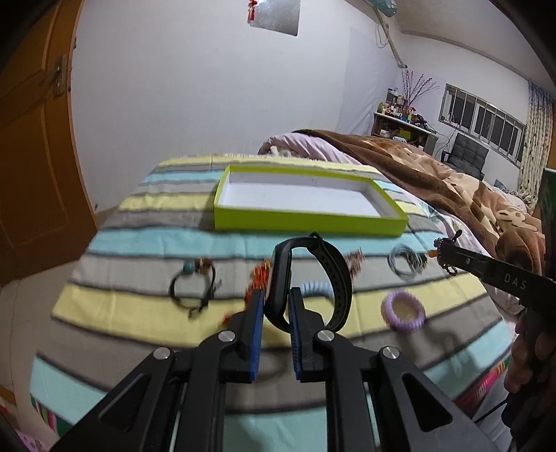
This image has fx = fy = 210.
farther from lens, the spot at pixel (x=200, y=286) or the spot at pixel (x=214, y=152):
spot at pixel (x=214, y=152)
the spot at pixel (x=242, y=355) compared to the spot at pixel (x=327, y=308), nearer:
spot at pixel (x=242, y=355)
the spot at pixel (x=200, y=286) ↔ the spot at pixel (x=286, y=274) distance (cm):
11
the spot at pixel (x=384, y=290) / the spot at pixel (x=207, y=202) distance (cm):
27
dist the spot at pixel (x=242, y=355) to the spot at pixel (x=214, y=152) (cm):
141
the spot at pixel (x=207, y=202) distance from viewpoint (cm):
31
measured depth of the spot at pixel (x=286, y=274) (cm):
12
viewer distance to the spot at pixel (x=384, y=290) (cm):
21
